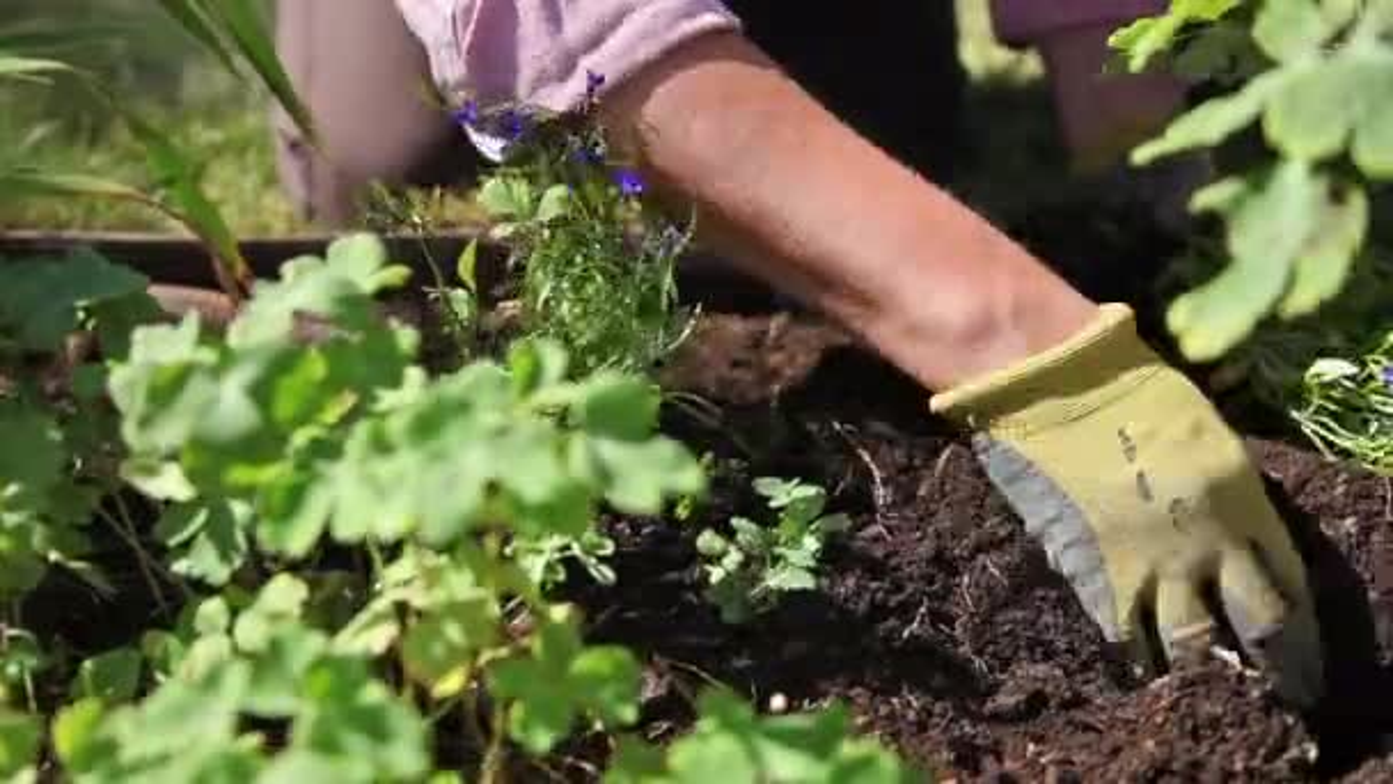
[request] Is the yellow gardening glove's width bigger than 0.7 ft?
[reply] no
[request] What is the longest dimension of the glove cuff, in feet?
[reply] approximately 0.3 ft
[request] Please report the distance between the lens and the glove cuff. In feet, please.
[reply] approximately 4.7 ft
[request] what depth is the yellow gardening glove at
In feet, please.
[reply] approximately 4.6 ft
[request] Estimate depth: the small green sprout located at x=768, y=551. In feet, please.
[reply] approximately 4.6 ft
